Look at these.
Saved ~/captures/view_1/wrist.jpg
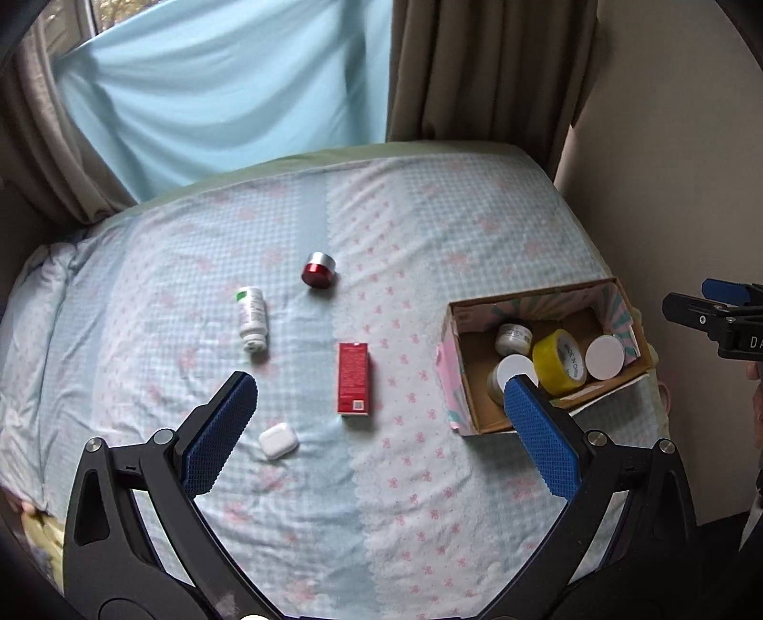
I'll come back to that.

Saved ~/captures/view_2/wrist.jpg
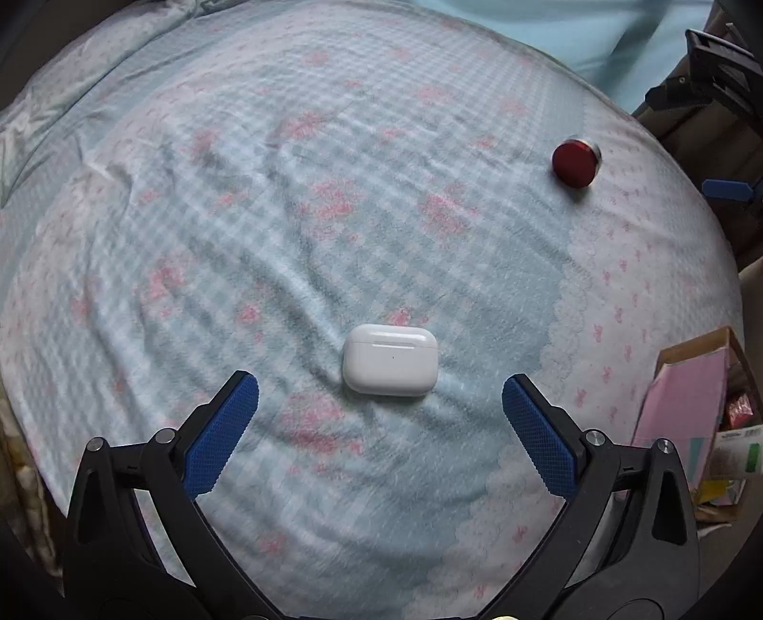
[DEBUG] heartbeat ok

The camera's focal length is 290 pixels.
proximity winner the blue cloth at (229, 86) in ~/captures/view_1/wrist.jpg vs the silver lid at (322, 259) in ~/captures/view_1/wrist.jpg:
silver lid
